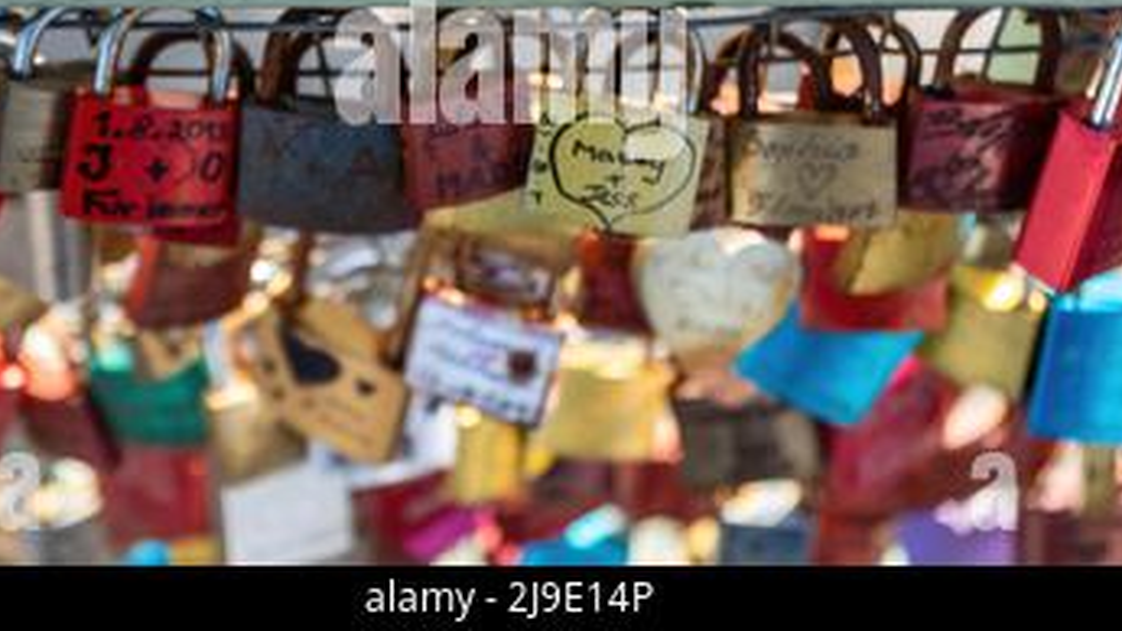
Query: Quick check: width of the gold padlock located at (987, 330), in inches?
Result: The width across the gold padlock located at (987, 330) works out to 1.1 in.
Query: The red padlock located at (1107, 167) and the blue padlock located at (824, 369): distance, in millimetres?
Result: The direct distance between the red padlock located at (1107, 167) and the blue padlock located at (824, 369) works out to 128 mm.
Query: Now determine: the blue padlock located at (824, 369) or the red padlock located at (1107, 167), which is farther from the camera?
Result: Between the blue padlock located at (824, 369) and the red padlock located at (1107, 167), the more distant from the lens is the blue padlock.
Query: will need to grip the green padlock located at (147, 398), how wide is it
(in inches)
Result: The real width of the green padlock located at (147, 398) is roughly 1.5 in.
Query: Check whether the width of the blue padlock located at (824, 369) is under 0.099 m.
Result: Yes.
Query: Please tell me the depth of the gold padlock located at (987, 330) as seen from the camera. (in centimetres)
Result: Relative to the camera, the gold padlock located at (987, 330) sits at a depth of 55.1 cm.
